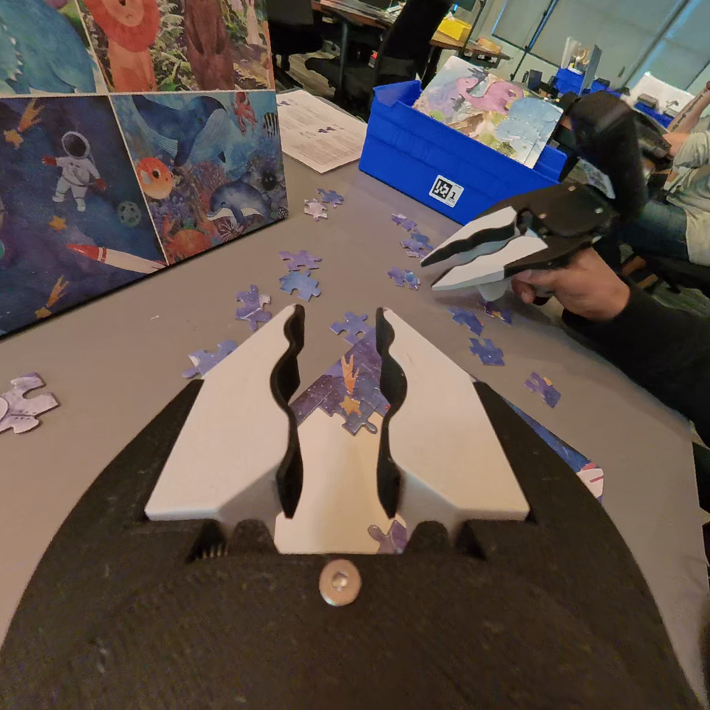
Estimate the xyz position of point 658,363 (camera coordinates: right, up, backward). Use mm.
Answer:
(310, -8, -369)

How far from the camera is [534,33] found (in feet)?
14.921

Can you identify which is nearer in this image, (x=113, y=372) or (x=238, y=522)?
(x=238, y=522)

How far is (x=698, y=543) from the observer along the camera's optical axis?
10.78 inches

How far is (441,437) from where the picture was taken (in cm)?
7.9

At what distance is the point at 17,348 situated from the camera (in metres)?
0.194

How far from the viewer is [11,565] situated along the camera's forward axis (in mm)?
141

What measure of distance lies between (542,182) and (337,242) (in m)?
0.272

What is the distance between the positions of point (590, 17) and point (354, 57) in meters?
4.591

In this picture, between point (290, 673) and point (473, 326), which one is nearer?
point (290, 673)

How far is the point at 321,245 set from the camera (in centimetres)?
36.0

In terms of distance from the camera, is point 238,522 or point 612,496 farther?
point 612,496

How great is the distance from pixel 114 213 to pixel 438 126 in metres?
0.391

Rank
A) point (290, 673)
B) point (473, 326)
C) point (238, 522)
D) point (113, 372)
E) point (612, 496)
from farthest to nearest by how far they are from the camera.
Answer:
point (473, 326) > point (612, 496) > point (113, 372) > point (238, 522) > point (290, 673)

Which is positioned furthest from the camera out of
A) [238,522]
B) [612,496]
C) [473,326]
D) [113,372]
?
[473,326]

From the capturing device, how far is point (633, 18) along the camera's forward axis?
4358 mm

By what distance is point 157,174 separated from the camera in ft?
0.782

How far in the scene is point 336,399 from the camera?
24.5cm

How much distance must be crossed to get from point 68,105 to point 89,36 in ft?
0.132

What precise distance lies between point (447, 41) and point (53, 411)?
3.992 m

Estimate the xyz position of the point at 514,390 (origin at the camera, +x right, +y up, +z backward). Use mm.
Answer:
(140, -31, -316)

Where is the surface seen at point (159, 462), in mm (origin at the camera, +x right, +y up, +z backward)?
(-41, -22, -71)

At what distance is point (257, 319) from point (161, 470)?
0.683ft
